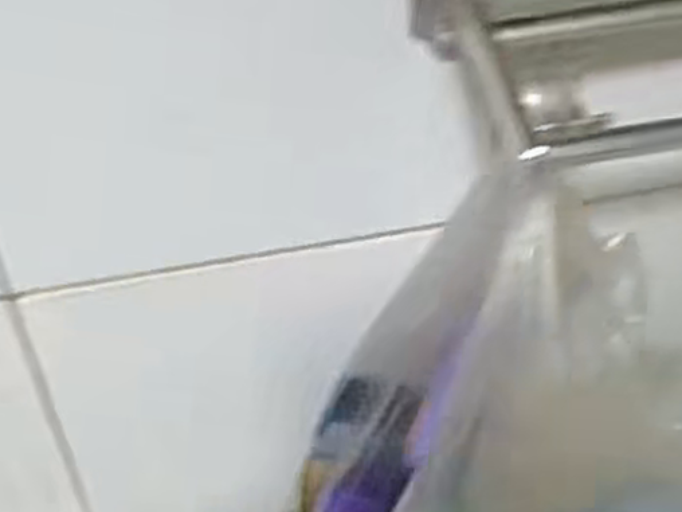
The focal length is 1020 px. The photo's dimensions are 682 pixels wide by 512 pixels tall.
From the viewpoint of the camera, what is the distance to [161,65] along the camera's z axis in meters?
0.514

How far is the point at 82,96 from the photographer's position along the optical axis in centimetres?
49.7

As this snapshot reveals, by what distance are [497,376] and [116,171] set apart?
22.0 cm

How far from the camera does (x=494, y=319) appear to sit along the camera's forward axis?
45.0 centimetres

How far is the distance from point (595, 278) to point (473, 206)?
0.219ft

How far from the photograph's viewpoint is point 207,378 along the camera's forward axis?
0.666 meters

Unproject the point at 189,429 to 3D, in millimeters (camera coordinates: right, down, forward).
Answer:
(-101, 115, 671)

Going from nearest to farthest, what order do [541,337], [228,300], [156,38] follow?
[541,337] < [156,38] < [228,300]

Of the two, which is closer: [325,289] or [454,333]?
[454,333]

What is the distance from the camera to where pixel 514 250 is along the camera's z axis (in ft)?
1.470

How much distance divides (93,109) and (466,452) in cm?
24.4

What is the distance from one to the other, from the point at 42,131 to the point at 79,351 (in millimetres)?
181

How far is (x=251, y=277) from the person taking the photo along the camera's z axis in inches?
25.67

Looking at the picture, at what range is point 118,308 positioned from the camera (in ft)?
2.069

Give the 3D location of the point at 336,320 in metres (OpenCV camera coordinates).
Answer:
(-0.003, 0.042, 0.667)

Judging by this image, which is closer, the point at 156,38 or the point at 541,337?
the point at 541,337

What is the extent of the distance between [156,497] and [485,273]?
32.4 cm

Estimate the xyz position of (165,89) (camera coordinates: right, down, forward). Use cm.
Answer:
(-8.9, -8.4, 51.9)

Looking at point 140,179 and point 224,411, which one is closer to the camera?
point 140,179

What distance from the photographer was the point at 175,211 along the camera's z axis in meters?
0.544

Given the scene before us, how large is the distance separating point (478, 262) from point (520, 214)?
2.9 centimetres

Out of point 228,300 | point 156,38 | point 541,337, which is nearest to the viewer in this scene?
point 541,337

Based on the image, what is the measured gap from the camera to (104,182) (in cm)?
52.0
